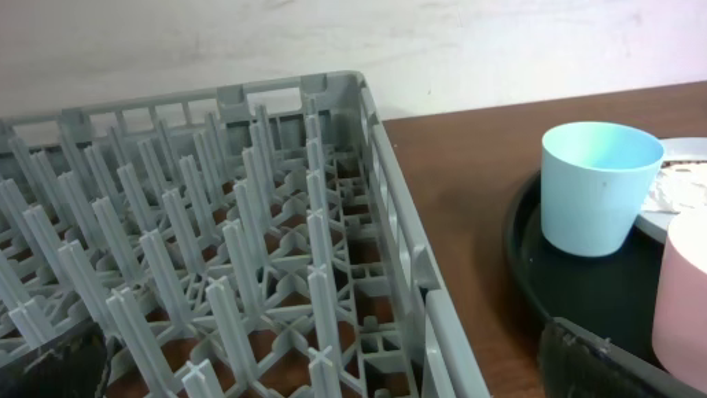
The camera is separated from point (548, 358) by 9.6 centimeters.
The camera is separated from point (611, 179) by 29.9 centimeters.
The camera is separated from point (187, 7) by 52.8 centimeters.
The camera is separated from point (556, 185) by 32.8 centimeters.
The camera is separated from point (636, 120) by 55.1 centimeters.
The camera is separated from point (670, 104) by 57.9 centimeters.
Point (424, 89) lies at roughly 60.8 centimeters from the camera.
